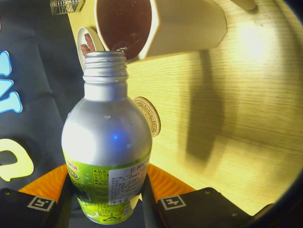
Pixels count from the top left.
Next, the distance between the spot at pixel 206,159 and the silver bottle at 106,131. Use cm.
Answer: 26.4
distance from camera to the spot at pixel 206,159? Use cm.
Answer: 27.8
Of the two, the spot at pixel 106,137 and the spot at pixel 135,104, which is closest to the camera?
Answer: spot at pixel 106,137
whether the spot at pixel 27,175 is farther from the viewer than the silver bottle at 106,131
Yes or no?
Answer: Yes.
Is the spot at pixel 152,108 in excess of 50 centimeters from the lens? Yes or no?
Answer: No.
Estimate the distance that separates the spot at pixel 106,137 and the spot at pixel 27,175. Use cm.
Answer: 87.4
